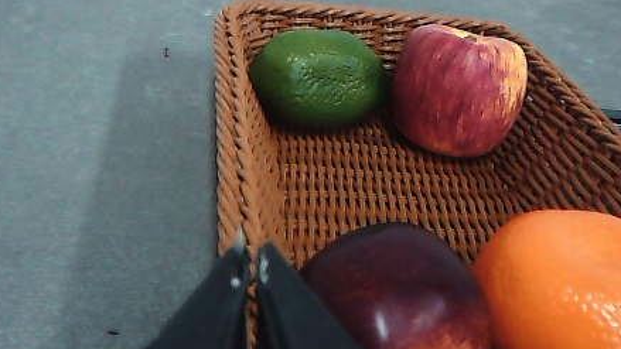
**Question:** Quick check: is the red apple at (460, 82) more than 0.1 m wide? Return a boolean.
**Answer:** False

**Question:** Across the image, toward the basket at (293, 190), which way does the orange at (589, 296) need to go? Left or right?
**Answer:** Left.

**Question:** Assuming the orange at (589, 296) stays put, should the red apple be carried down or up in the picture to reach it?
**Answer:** Down.

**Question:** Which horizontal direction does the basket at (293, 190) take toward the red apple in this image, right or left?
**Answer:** Right.

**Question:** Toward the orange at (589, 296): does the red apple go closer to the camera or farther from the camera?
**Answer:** Closer.

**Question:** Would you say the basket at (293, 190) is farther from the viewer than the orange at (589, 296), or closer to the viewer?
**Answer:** Farther.

